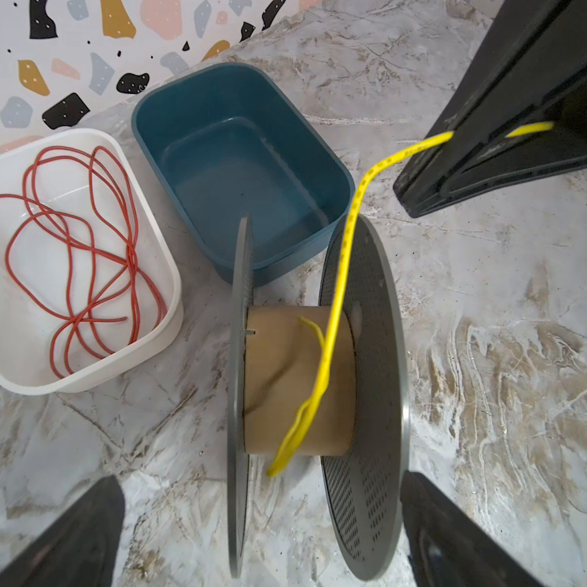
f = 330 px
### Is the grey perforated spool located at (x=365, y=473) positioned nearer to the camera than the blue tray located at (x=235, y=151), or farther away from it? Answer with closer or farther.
closer

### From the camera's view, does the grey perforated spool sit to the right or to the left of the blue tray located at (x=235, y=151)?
right

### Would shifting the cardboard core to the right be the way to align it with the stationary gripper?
no

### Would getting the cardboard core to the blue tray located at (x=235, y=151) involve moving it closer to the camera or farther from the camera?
farther

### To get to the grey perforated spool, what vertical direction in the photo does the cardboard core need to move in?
down

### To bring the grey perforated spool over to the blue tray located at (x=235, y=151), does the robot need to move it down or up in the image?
up

